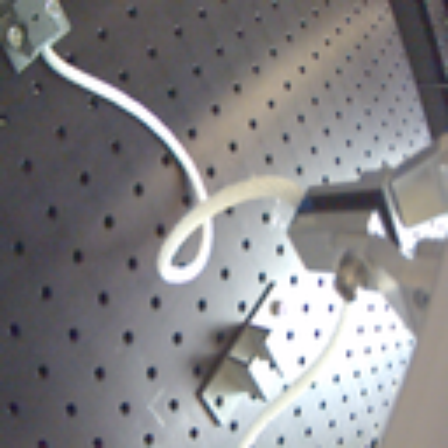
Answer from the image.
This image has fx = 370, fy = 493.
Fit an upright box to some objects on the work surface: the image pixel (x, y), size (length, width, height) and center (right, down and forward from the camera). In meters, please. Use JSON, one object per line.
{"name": "metal bracket", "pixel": [257, 365], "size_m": [0.095, 0.066, 0.029], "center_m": [0.028, 0.073, 0.262]}

